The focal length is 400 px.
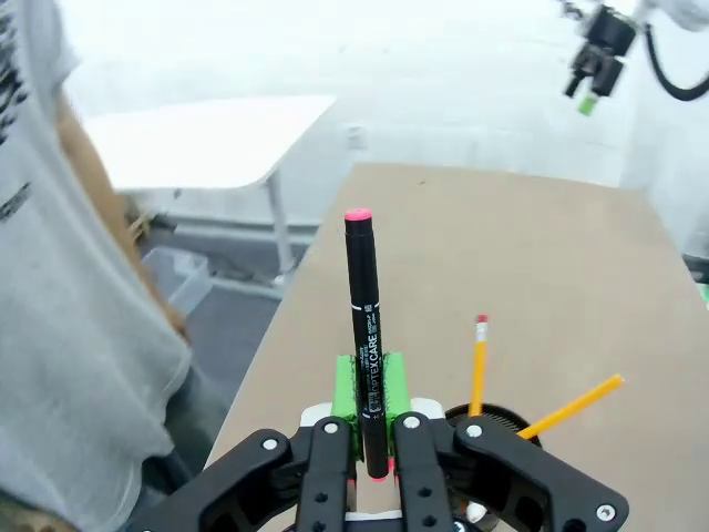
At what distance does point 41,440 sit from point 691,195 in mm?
2249

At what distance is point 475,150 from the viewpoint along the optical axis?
5.259 ft

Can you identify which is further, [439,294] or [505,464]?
[439,294]

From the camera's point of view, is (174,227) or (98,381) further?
(174,227)

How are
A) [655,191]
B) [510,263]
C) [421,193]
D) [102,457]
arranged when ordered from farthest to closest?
[655,191] → [421,193] → [510,263] → [102,457]

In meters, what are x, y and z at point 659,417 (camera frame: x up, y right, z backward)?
(-0.151, 0.316, -0.309)

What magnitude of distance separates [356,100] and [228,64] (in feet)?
2.00

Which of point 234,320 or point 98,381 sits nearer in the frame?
point 98,381

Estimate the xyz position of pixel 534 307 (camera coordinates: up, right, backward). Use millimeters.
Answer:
(-43, 215, -445)

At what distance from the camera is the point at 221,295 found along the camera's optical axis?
1827 mm

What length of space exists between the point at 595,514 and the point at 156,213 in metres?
2.60

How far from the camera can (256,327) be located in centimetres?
166.2

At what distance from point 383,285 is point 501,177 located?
357mm

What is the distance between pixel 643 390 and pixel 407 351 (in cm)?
26.8

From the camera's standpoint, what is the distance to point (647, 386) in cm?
33.9

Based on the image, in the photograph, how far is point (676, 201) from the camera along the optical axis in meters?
1.43

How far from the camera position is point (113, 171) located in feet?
2.82

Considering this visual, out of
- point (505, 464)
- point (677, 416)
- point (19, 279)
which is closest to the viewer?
point (505, 464)

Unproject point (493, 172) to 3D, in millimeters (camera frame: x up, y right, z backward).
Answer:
(184, 260, -703)

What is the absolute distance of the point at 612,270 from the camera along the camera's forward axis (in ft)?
1.58

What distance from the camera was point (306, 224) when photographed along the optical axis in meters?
2.10

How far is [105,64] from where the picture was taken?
1.66 m

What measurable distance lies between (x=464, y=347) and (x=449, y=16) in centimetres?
136.6
